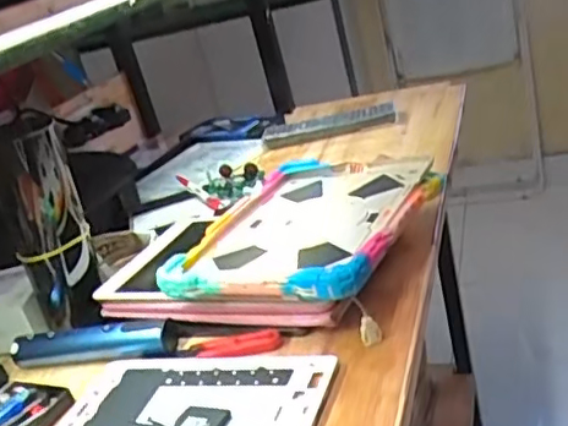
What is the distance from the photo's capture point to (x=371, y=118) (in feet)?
3.203

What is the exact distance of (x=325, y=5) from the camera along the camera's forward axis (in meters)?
1.537

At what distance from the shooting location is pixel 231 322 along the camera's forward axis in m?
0.608

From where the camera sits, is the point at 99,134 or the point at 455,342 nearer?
the point at 99,134

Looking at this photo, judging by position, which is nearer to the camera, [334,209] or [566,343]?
[334,209]

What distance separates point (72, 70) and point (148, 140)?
0.789m

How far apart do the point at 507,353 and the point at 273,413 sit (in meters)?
1.257

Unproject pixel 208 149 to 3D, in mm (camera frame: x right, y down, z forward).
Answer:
(-109, -92, 1051)

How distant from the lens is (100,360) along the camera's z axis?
62.2cm

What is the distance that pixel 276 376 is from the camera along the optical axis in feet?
1.758

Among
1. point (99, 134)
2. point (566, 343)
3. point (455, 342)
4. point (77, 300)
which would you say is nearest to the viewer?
point (77, 300)

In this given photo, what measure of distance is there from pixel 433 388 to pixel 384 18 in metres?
0.977

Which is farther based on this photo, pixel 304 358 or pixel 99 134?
pixel 99 134

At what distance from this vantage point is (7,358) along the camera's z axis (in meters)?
0.635

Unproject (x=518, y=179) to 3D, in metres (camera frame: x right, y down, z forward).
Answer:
(0.682, -0.098, 2.081)

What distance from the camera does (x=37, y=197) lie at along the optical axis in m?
0.660

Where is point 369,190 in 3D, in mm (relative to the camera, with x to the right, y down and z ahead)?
(81, -22, 683)

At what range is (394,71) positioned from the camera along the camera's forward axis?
2.013 metres

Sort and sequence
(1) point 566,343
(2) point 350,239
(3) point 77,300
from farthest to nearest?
1. (1) point 566,343
2. (3) point 77,300
3. (2) point 350,239

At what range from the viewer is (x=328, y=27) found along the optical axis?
1.654m

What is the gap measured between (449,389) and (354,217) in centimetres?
77.1

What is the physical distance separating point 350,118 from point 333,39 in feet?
2.515

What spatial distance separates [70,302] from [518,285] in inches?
47.16
